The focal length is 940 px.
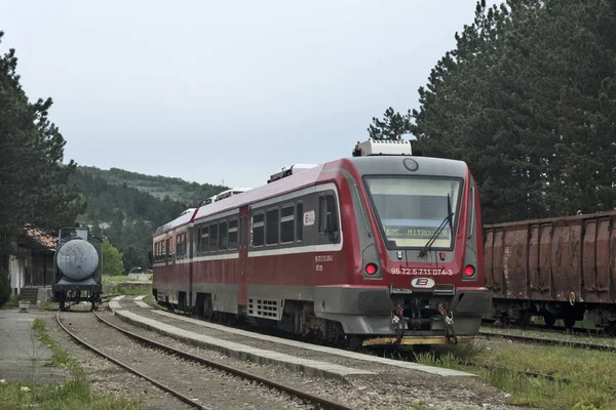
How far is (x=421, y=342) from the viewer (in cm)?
1568

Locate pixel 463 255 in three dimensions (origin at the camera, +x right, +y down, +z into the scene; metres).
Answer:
(2.66, 0.87, 16.14)

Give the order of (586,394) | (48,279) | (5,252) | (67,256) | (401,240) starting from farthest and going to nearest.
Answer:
(48,279) > (5,252) > (67,256) > (401,240) > (586,394)

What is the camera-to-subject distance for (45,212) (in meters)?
52.7

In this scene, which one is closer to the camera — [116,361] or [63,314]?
[116,361]

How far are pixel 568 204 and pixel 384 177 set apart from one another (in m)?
20.1

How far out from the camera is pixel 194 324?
26.7 metres

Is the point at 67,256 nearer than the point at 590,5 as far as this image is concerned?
No

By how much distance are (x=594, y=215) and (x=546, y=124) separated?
17.2 metres

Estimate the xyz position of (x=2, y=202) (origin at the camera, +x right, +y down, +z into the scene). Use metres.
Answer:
(-13.84, -0.12, 42.69)

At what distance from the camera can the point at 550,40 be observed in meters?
38.7

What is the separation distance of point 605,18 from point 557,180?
30.2ft

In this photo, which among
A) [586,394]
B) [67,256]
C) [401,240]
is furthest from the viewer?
[67,256]

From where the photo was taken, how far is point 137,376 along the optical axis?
14.8 metres

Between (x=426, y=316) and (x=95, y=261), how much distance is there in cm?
2774

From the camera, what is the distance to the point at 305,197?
58.9 feet

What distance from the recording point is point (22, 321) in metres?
31.2

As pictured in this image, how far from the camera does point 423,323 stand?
15797 millimetres

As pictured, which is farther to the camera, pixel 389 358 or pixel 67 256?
pixel 67 256

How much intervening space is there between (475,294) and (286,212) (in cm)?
464

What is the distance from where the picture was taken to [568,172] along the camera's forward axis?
3525 cm

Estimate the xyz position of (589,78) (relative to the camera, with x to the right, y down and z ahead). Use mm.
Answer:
(10553, -4748, 35281)

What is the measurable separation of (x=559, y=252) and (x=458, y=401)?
14.4 metres
